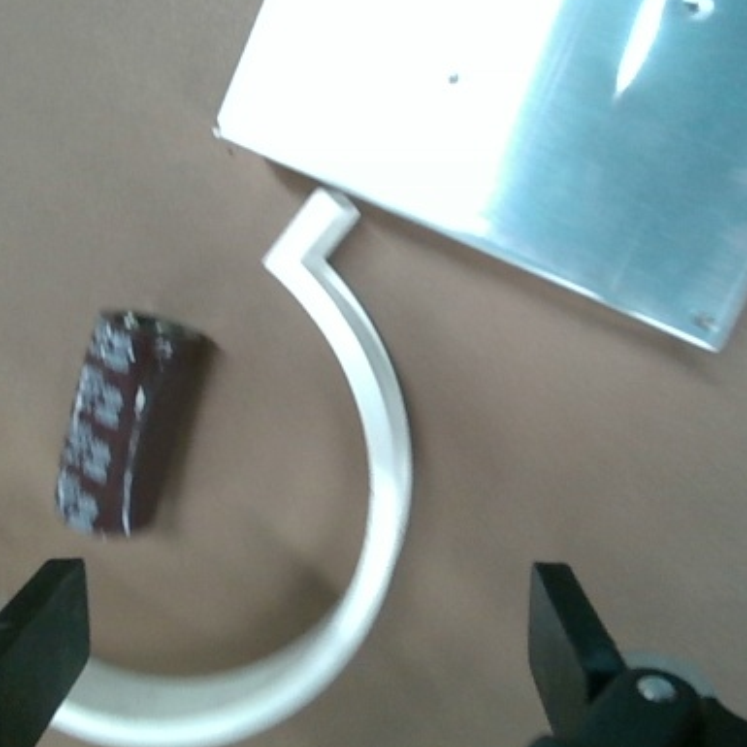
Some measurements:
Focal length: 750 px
> If the image centre were the origin and the x-axis pointed right, would the plate at pixel <563, 99>'s x value be negative or positive?
A: negative
B: positive
B
> Coming at the electrolytic capacitor from the side opposite the gripper: is that from the left or right in the image?
A: right
B: left
B
